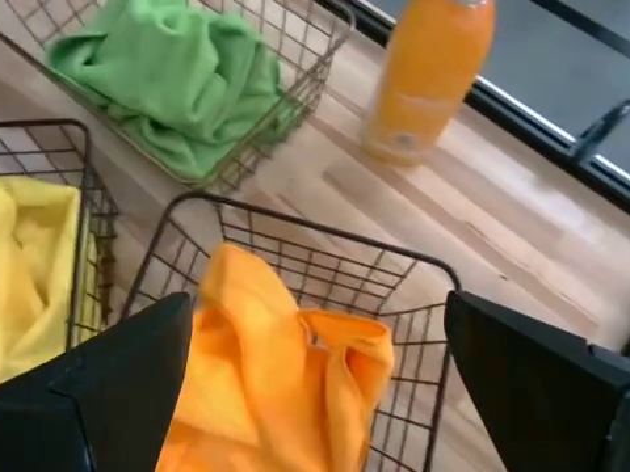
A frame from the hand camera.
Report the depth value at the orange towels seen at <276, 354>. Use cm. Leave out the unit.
33
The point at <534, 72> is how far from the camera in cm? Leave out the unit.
163
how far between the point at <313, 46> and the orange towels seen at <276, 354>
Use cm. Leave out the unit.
38
